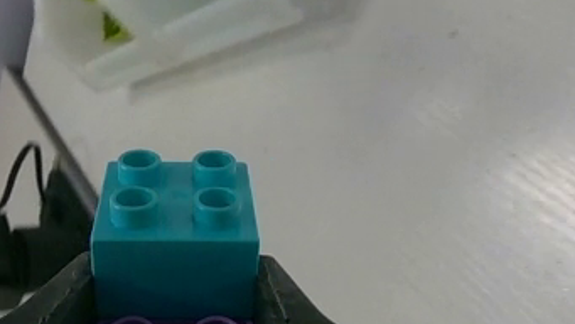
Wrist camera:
the turquoise brick at pixel (176, 238) measured width = 30 mm.
